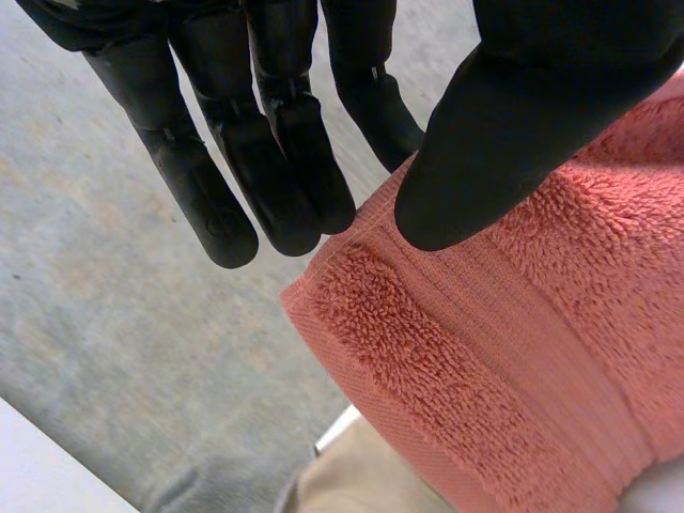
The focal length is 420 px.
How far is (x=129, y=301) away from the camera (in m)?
0.59

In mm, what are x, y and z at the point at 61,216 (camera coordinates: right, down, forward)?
(-391, -61, 577)

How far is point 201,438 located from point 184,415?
4.2 centimetres

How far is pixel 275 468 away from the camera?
2.012 feet

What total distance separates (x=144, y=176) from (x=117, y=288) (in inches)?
6.39

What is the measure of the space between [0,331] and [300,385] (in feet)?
1.36

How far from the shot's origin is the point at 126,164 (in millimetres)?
593

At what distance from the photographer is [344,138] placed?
25.44 inches

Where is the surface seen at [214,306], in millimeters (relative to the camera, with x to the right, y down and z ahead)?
(-186, 67, 607)

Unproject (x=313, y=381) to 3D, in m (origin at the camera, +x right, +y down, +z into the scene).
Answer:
(-0.044, 0.181, 0.626)

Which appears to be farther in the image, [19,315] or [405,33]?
[405,33]

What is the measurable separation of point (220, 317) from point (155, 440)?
0.636 feet

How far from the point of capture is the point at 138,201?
1.949ft

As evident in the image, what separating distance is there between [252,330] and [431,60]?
1.673 ft

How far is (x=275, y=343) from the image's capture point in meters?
0.62

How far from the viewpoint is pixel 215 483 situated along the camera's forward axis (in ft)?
1.97

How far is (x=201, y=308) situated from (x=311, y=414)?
225 mm

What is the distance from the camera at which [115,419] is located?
1.907ft

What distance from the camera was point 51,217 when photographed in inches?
22.65
